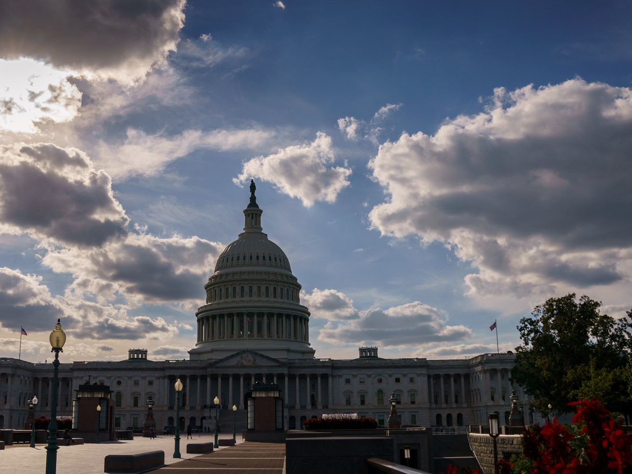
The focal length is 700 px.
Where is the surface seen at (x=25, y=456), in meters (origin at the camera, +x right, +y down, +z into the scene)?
(-15.95, 12.07, 37.44)

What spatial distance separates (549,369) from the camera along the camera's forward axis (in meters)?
79.5

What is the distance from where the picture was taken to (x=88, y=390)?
6864cm

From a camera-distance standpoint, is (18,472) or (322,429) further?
(322,429)

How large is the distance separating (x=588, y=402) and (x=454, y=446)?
71.0 meters

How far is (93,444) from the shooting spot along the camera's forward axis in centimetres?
5955

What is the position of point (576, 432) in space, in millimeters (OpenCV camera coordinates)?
(11642, 8745, 31711)

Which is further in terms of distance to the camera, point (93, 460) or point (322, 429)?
point (322, 429)

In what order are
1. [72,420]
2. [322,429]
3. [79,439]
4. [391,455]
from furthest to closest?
[72,420] → [79,439] → [322,429] → [391,455]

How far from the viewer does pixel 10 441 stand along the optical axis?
56804 millimetres

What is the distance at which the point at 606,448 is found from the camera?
685 centimetres

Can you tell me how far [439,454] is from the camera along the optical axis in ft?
228

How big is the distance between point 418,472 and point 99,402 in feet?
212

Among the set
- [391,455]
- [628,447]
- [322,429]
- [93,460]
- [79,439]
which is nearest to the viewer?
[628,447]

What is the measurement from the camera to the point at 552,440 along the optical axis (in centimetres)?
751

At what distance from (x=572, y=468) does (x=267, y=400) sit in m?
62.0

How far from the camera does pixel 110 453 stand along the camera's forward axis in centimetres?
4116

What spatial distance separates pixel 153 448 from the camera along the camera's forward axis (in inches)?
1955

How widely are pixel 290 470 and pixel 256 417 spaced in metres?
54.1

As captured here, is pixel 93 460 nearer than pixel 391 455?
No

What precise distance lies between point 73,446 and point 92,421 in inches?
498

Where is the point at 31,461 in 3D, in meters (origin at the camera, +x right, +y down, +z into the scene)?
(-14.02, 11.04, 33.60)

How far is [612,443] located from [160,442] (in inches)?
2445
